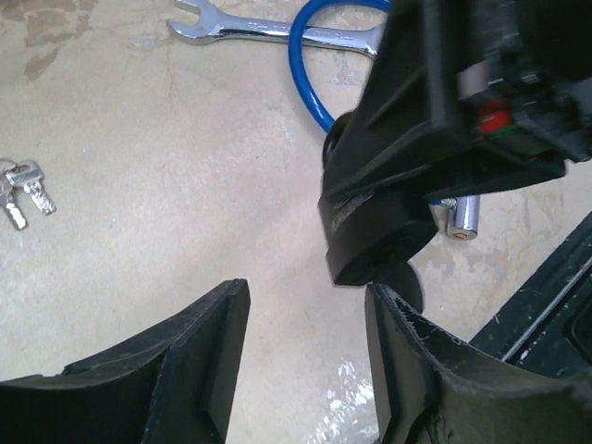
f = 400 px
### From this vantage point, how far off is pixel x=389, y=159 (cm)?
14.2 centimeters

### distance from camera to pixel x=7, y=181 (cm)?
28.0 centimeters

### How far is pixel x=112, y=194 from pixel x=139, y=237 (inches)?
1.5 inches

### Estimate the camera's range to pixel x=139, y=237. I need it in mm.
291 millimeters

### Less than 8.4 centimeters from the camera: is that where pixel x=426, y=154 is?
no

